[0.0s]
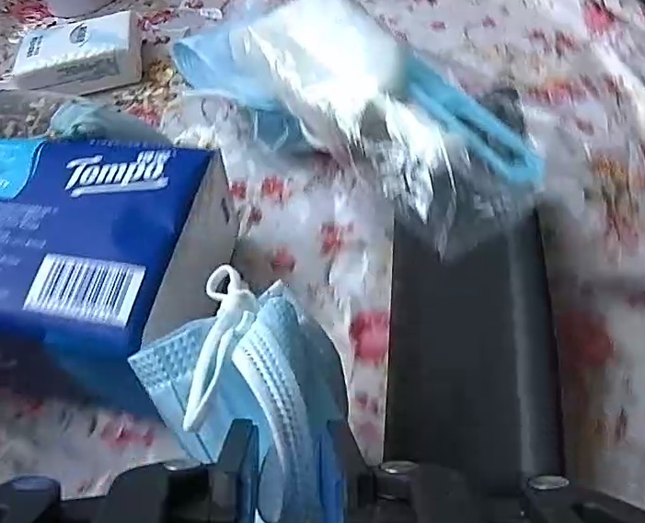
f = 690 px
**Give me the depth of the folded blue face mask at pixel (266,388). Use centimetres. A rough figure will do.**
13 cm.

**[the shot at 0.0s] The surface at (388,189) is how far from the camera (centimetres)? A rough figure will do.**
23 cm.

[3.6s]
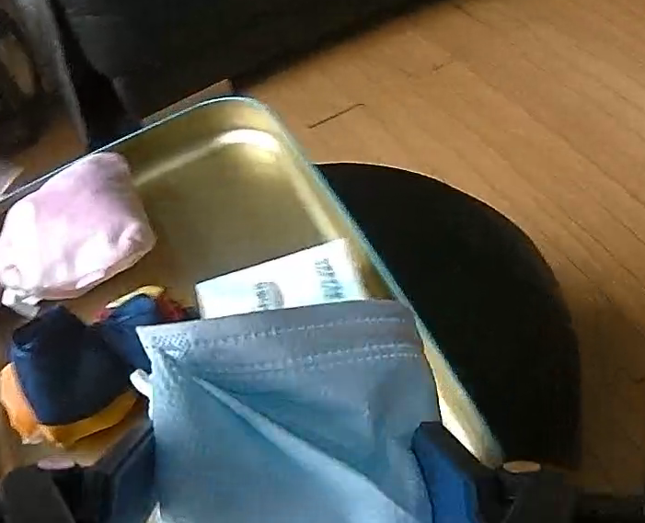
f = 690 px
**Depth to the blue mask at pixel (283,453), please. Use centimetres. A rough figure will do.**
13 cm.

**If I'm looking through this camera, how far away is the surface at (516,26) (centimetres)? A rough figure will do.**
104 cm.

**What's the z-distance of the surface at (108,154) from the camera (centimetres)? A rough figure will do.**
37 cm.

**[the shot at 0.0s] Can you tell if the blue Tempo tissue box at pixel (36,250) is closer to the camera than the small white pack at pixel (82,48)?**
Yes.

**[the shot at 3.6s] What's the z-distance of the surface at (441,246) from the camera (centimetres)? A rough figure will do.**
42 cm.

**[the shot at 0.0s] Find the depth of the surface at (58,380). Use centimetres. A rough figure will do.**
23 cm.

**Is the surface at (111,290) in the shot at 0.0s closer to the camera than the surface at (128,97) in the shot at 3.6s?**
Yes.

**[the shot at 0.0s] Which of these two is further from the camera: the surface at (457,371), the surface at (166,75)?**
The surface at (166,75).

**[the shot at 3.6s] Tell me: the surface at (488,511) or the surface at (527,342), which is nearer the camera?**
The surface at (488,511).

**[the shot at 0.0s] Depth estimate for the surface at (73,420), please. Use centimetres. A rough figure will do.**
25 cm.

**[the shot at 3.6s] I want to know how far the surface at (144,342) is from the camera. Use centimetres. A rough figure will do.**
14 cm.

